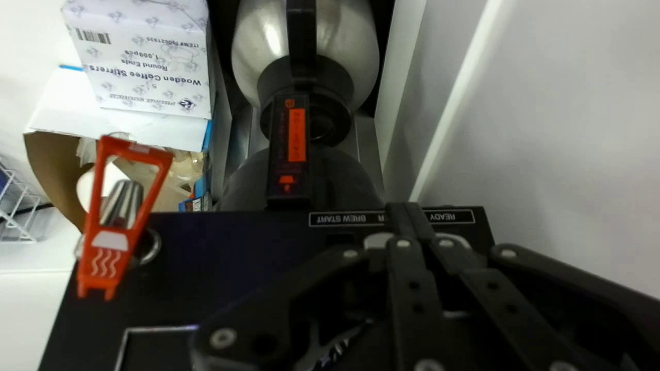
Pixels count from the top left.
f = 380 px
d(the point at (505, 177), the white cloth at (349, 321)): Not in view.
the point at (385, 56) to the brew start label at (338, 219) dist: 16.1 inches.
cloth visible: False.
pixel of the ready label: (453, 216)
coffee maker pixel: (243, 247)
